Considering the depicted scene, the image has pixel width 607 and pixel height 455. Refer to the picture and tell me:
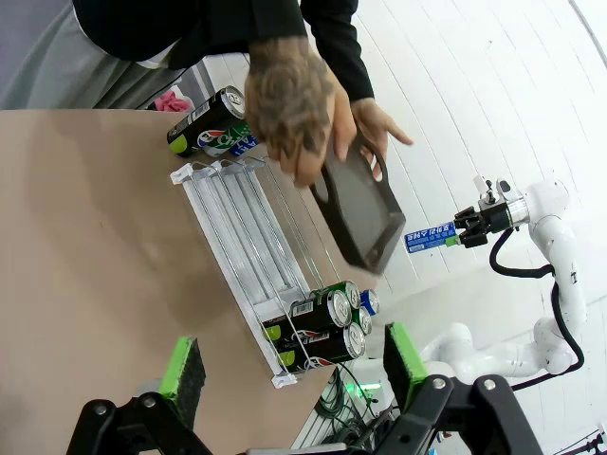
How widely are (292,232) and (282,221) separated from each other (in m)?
0.039

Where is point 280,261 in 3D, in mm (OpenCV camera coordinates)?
(-43, 58, 660)

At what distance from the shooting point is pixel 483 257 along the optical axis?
6.196 ft

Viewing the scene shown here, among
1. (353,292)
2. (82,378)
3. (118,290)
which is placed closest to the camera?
(82,378)

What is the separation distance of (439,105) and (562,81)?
32.83 inches

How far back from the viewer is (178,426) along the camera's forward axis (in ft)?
0.282

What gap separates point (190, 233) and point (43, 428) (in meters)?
0.340

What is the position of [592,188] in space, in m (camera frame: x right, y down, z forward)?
(1.758, -0.261, 1.537)

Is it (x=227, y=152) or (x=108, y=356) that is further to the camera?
(x=227, y=152)

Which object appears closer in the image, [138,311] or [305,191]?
[138,311]

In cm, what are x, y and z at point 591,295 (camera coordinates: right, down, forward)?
(185.9, 41.3, 161.8)

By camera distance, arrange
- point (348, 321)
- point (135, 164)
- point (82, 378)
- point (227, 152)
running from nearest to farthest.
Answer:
point (82, 378) < point (135, 164) < point (348, 321) < point (227, 152)

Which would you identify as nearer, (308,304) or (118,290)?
(118,290)

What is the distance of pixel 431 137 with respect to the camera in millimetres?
1878

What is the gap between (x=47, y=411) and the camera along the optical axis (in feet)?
0.732

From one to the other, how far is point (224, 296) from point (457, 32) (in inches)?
78.89

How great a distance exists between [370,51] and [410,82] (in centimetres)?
31.2

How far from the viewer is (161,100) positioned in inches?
63.97

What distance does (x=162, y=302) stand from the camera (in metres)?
0.402

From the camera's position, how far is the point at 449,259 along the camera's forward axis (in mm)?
1979

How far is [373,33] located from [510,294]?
1.814 metres

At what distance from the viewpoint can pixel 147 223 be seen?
1.396 feet

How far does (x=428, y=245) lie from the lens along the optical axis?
81.0 centimetres
